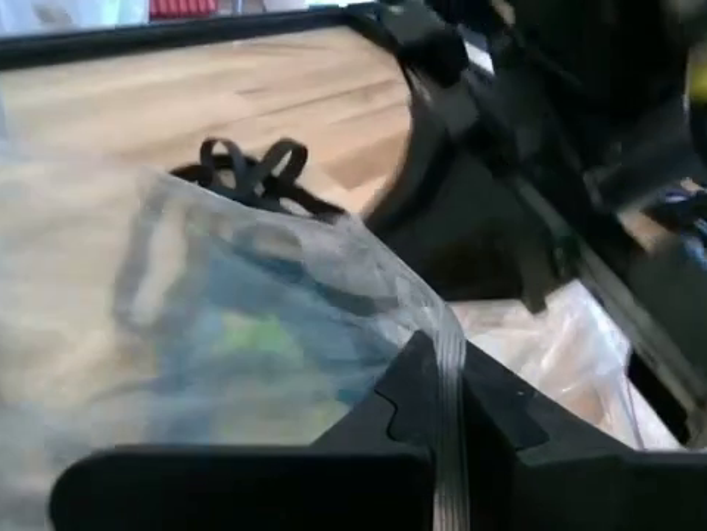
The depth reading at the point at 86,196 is 13 inches.
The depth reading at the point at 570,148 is 5 inches.
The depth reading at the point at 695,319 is 4 inches.
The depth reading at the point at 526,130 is 5 inches.
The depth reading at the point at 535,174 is 5 inches.
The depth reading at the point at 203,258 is 13 inches.
